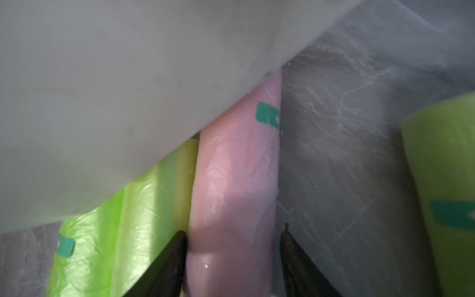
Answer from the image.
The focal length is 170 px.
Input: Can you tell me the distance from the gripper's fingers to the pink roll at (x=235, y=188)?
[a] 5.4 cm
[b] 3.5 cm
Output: b
